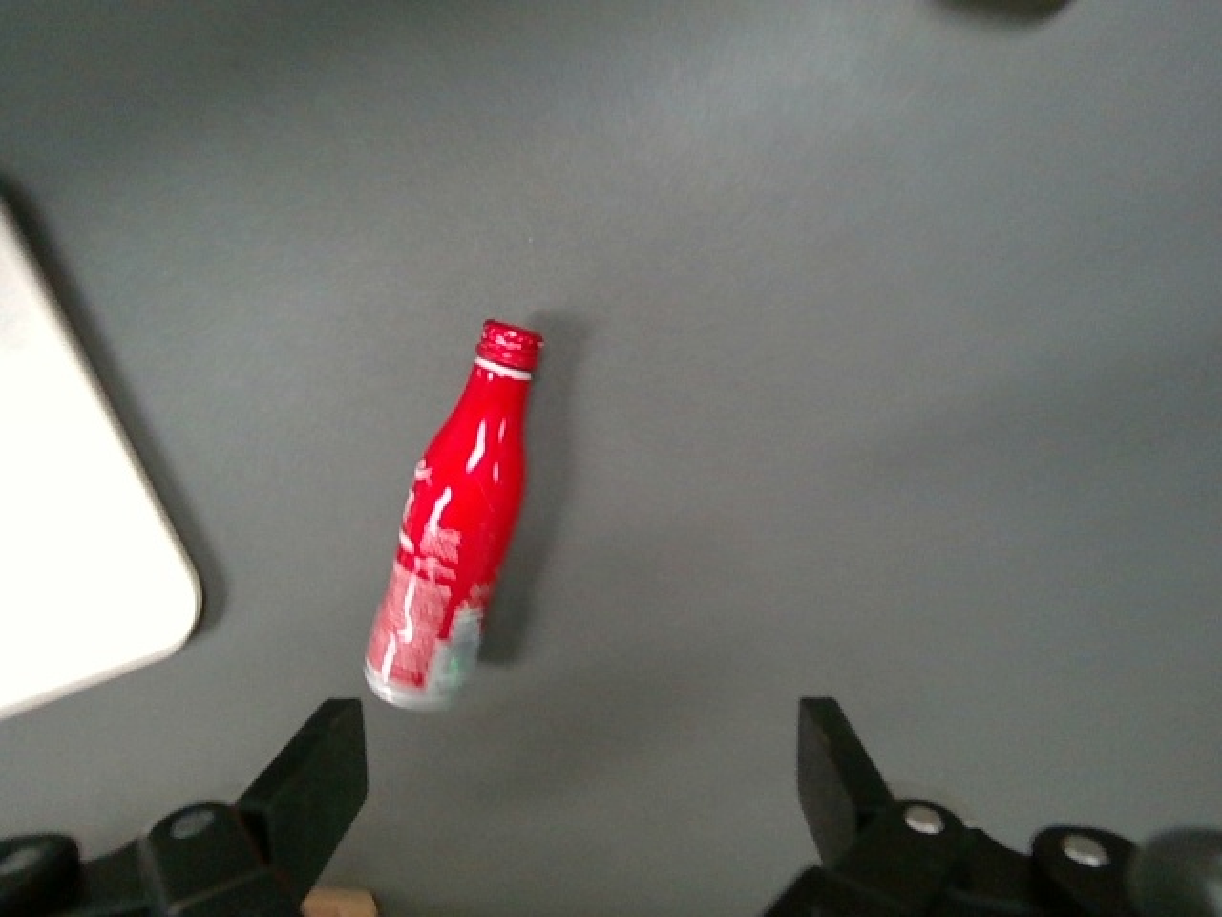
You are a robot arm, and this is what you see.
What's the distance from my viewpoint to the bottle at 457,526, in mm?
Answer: approx. 319 mm
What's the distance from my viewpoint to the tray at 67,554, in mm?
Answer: approx. 379 mm
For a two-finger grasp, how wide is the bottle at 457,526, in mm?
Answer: approx. 49 mm
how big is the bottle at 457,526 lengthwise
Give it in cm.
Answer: approx. 18.1 cm
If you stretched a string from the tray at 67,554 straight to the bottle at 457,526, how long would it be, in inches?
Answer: approx. 8.9 in
